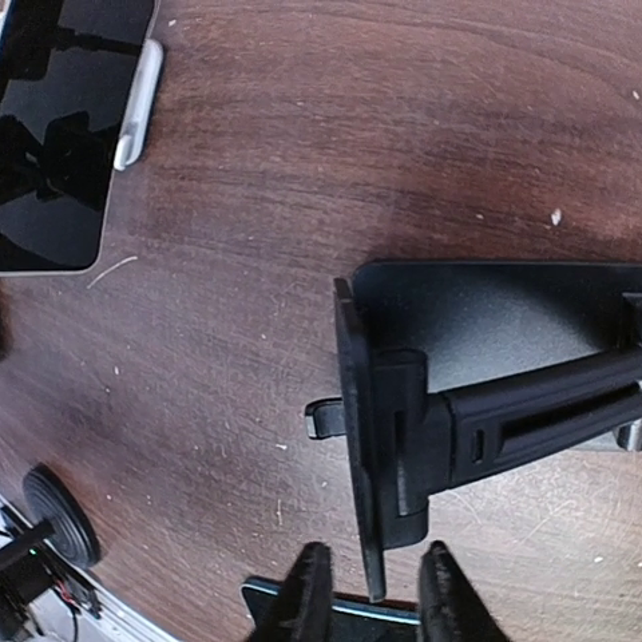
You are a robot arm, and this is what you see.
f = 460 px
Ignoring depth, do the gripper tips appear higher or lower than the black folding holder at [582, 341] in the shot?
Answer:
Lower
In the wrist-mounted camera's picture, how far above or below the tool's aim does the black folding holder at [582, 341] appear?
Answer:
Up 0.022 meters
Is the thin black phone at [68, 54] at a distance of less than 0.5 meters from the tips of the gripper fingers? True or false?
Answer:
True
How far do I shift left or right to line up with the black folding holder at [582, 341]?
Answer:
Right 0.072 meters
